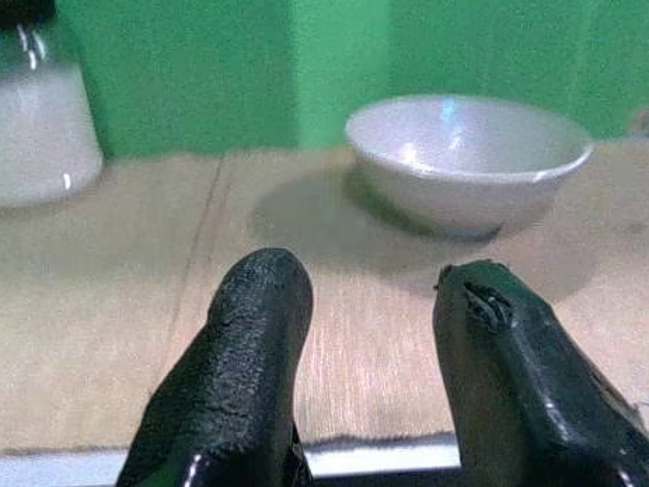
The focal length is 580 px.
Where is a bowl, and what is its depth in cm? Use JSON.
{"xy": [467, 159], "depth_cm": 44.4}
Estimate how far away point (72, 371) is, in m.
0.291
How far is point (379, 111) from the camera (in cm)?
44.2
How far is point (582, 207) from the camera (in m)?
0.435
